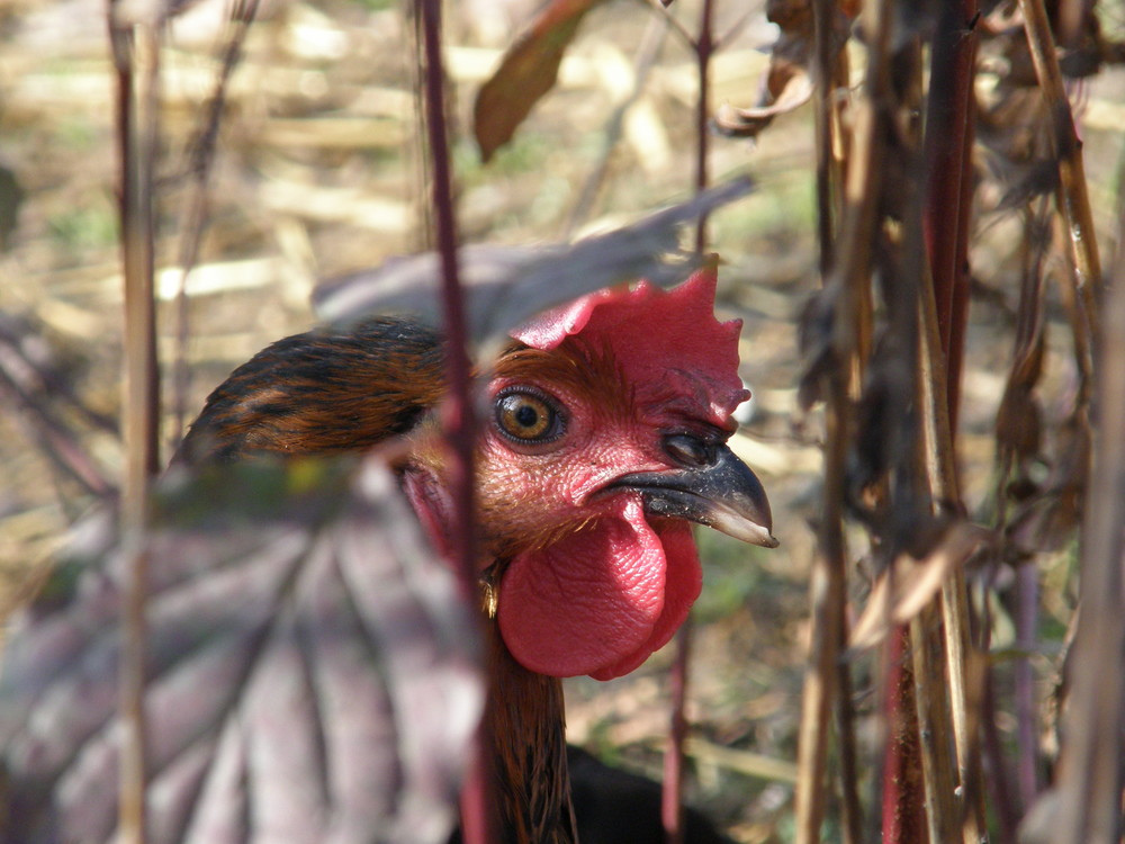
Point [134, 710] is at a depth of 28.6 centimetres.
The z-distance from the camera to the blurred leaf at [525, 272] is 29.4 centimetres.
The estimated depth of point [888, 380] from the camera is 32.5 centimetres.
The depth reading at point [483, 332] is 28.5 centimetres.
